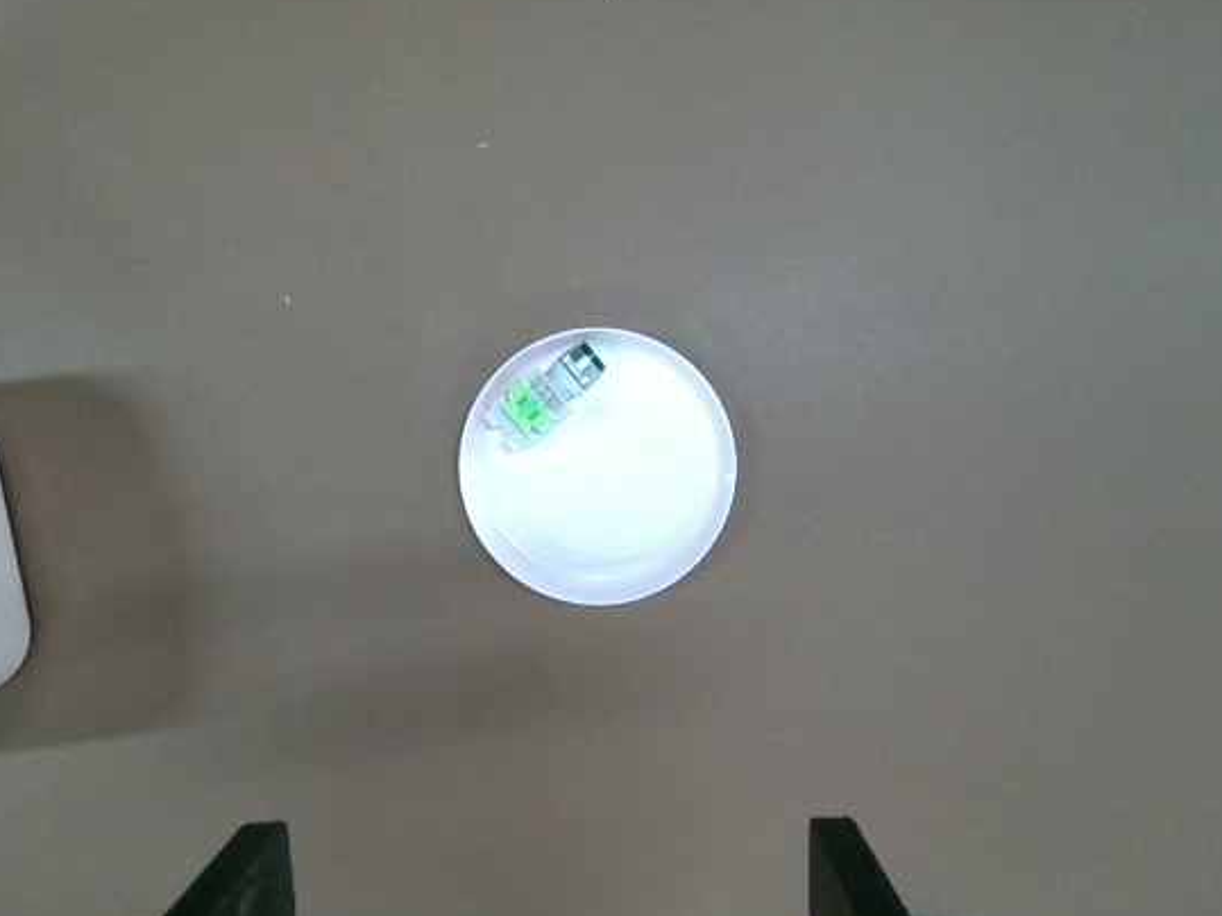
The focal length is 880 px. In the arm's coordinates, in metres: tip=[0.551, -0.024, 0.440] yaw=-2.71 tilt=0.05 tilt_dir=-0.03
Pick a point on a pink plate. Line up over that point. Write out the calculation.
Pink plate: pixel (638, 522)
Going straight down, the gripper lands at: (613, 539)
Error right in the image ≈ 0.018 m
Error up in the image ≈ 0.012 m
Image right, in the arm's axes = (cos(yaw), sin(yaw)) = (cos(-2.71), sin(-2.71)) = (-0.908, -0.418)
Image up, in the arm's axes = (-sin(yaw), cos(yaw)) = (0.418, -0.908)
Move = error right × image right + error up × image up = 0.018 × (-0.908, -0.418) + 0.012 × (0.418, -0.908) = (-0.011, -0.018) m
New position = tip + move = (0.551, -0.024) + (-0.011, -0.018) = (0.540, -0.042) m
Length of the move = √((-0.011)² + (-0.018)²) = 0.021 m
Lined up to begin with (within 0.02 m)? 0.021 ≥ 0.02, so no
